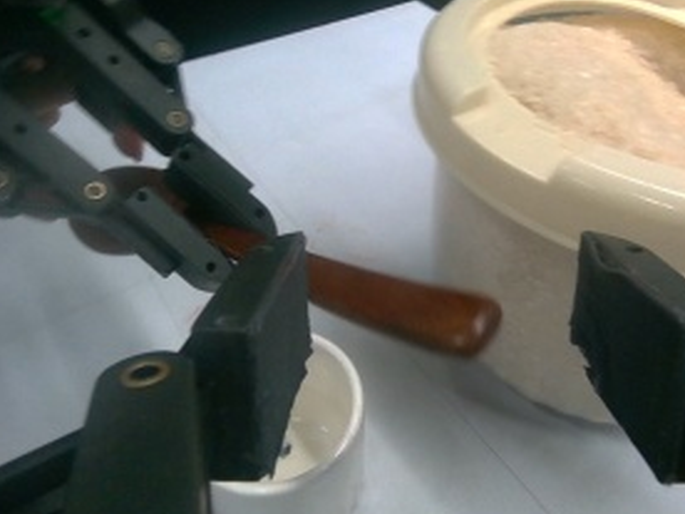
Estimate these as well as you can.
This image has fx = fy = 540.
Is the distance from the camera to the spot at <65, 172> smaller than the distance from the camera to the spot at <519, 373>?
Yep.
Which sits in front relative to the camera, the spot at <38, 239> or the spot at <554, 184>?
spot at <554, 184>
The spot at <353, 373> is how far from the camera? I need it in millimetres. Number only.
196
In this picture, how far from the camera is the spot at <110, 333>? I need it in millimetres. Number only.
306
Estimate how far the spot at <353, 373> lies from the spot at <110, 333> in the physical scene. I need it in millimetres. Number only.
169
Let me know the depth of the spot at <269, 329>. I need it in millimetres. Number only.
76
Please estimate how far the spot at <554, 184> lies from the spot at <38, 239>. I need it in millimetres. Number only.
326
